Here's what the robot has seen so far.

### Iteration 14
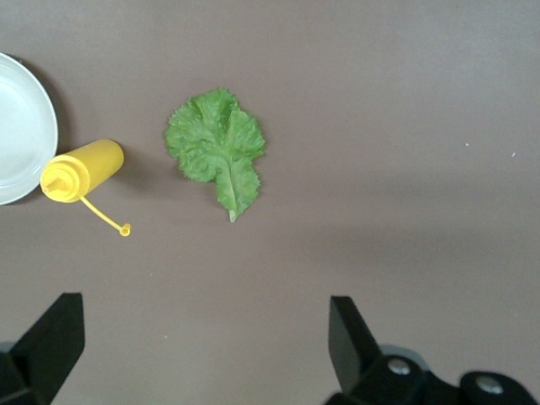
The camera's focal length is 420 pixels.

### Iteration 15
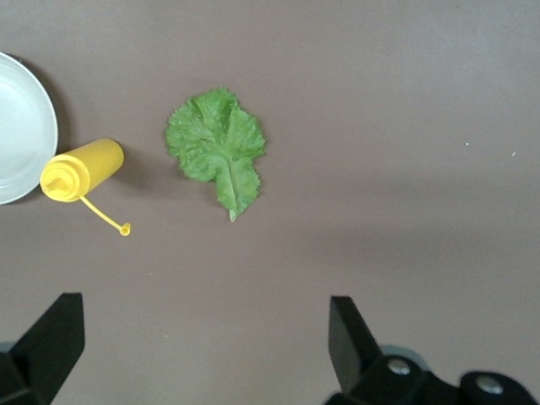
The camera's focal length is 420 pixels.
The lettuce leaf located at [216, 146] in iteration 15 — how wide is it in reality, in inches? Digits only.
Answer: 5.7
